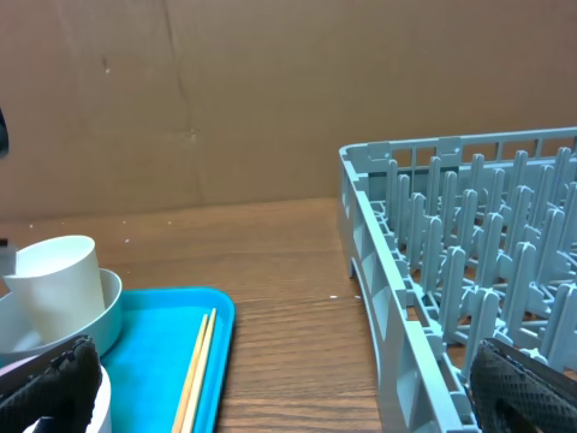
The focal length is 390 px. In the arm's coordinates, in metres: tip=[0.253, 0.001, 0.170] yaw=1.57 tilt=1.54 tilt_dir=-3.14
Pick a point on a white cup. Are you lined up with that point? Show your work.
White cup: pixel (53, 283)
Spot straight below the gripper: below the picture
Offset right in the picture ≈ -0.200 m
Offset up in the picture ≈ 0.190 m
Picture right, in the arm's axes = (cos(yaw), sin(yaw)) = (cos(1.57), sin(1.57)) = (0.001, 1.000)
Picture up, in the arm's axes = (-sin(yaw), cos(yaw)) = (-1.000, 0.001)
Move = offset right · picture right + offset up · picture up = -0.200 · (0.001, 1.000) + 0.190 · (-1.000, 0.001) = (-0.190, -0.200) m
Goal = tip + move = (0.253, 0.001) + (-0.190, -0.200) = (0.063, -0.199) m
Length of the move = √((-0.190)² + (-0.200)²) = 0.276 m
Lined up (within 0.02 m)? 0.276 ≥ 0.02, so no
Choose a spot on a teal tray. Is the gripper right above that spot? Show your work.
Teal tray: pixel (147, 359)
Spot straight below the gripper: below the picture
Offset right in the picture ≈ -0.138 m
Offset up in the picture ≈ 0.181 m
Picture right, in the arm's axes = (cos(yaw), sin(yaw)) = (cos(1.57), sin(1.57)) = (0.001, 1.000)
Picture up, in the arm's axes = (-sin(yaw), cos(yaw)) = (-1.000, 0.001)
Move = offset right · picture right + offset up · picture up = -0.138 · (0.001, 1.000) + 0.181 · (-1.000, 0.001) = (-0.181, -0.138) m
Goal = tip + move = (0.253, 0.001) + (-0.181, -0.138) = (0.072, -0.137) m
Length of the move = √((-0.181)² + (-0.138)²) = 0.228 m
Lined up (within 0.02 m)? 0.228 ≥ 0.02, so no
